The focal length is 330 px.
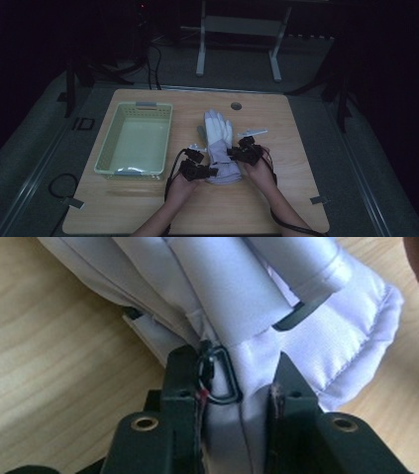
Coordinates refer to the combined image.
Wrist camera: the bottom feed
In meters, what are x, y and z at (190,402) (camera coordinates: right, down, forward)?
(-0.005, 0.011, 0.078)

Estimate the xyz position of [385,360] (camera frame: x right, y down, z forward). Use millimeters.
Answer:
(116, 3, 222)

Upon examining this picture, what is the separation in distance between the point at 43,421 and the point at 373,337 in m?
0.175

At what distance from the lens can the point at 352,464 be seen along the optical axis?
0.061m

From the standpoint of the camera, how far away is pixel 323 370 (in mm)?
169

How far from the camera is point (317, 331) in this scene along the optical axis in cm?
17.6

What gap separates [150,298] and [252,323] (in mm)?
33

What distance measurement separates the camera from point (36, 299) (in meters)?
0.126

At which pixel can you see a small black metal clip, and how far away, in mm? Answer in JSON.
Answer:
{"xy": [220, 379], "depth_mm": 86}

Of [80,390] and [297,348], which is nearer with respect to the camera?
[80,390]

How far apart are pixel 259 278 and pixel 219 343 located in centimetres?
1.9

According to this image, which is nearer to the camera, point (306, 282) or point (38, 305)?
point (306, 282)

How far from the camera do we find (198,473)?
0.084 metres

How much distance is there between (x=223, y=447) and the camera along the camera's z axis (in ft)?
0.284

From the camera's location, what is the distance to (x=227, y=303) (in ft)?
0.266

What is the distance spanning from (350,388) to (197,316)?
0.374ft

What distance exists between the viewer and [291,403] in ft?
0.257
